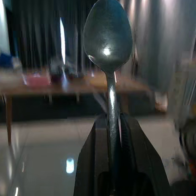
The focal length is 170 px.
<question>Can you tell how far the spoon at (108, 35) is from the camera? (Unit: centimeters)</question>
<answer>About 11.9 cm.</answer>
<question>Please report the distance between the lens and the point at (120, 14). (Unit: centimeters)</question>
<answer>About 11.6 cm.</answer>
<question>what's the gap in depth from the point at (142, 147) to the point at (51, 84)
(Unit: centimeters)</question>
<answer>About 97.5 cm.</answer>
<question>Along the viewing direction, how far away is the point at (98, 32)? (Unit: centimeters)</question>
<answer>About 12.0 cm.</answer>
